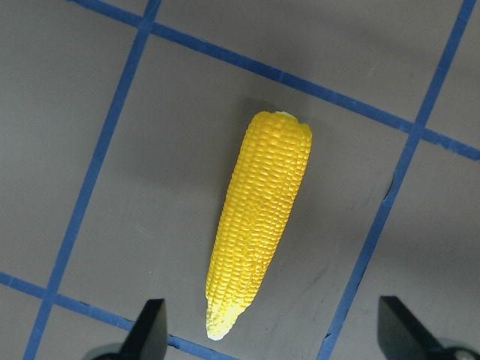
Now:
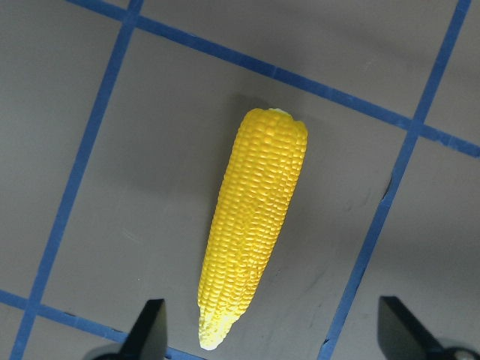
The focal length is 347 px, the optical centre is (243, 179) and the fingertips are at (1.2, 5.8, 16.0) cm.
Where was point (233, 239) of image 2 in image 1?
[240, 235]
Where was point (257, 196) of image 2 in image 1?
[263, 194]
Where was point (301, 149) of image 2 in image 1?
[306, 150]
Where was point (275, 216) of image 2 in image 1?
[280, 213]
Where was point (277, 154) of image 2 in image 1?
[283, 155]
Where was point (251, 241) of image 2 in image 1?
[257, 237]
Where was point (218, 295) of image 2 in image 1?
[225, 288]
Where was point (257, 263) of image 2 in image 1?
[262, 258]
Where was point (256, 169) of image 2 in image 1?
[263, 169]
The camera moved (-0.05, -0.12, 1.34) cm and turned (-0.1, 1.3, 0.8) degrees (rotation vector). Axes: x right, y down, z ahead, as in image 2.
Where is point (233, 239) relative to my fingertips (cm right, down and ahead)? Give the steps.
Match in image 1: (240, 235)
Lens distortion: small
Corrected for the turn = (240, 235) rotated by (0.1, -1.3, -0.8) degrees = (233, 234)
Shift in y = 234 − 239 = -5 px, too small to triangulate
Estimated depth ≈ 23.2 cm
Right of the camera = (x − centre x) × depth ÷ focal length = (233 − 243) × 23.2 ÷ 347 = -0.7 cm
Down from the camera = (y − centre y) × depth ÷ focal length = (239 − 179) × 23.2 ÷ 347 = 4.0 cm
From the fingertips = (right, down, depth) − fingertips = (-0.7, 4.0, 23.2) − (1.2, 5.8, 16.0) = (-1.9, -1.8, 7.2) cm
Would closing now pinch that exact spot? no
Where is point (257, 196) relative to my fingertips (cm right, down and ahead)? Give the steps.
Match in image 1: (263, 194)
Lens distortion: small
Corrected for the turn = (263, 194) rotated by (0.1, -1.3, -0.8) degrees = (255, 193)
Shift in y = 193 − 196 = -3 px, too small to triangulate
Estimated depth ≈ 22.9 cm
Right of the camera = (x − centre x) × depth ÷ focal length = (257 − 243) × 22.9 ÷ 347 = 0.9 cm
Down from the camera = (y − centre y) × depth ÷ focal length = (196 − 179) × 22.9 ÷ 347 = 1.1 cm
From the fingertips = (right, down, depth) − fingertips = (0.9, 1.1, 22.9) − (1.2, 5.8, 16.0) = (-0.3, -4.7, 6.9) cm
Would closing now pinch that exact spot? no
